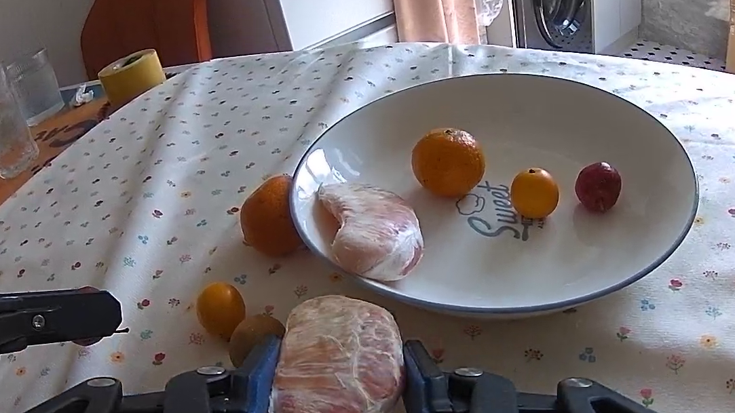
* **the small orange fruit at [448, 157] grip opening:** 38 mm
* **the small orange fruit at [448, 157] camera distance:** 260 mm
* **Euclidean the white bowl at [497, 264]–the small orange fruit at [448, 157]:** 64 mm
